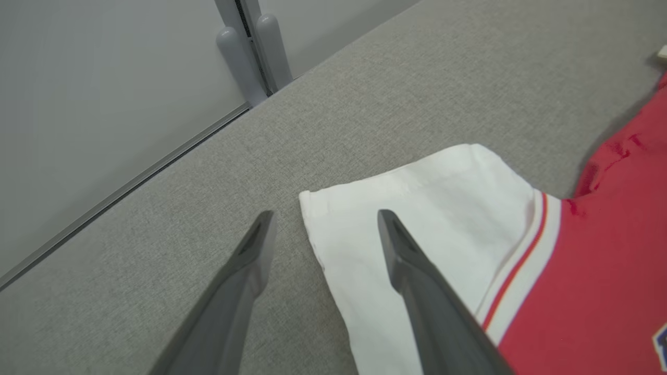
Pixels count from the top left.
The distance from the camera to point [383, 123] is 0.185 metres.
The camera is separated from point [378, 140] by 0.179 metres.
The range from the camera to point [87, 69] is 0.305 metres.
The real-world distance between point [520, 47] and point [87, 69] is approximately 0.488 metres.
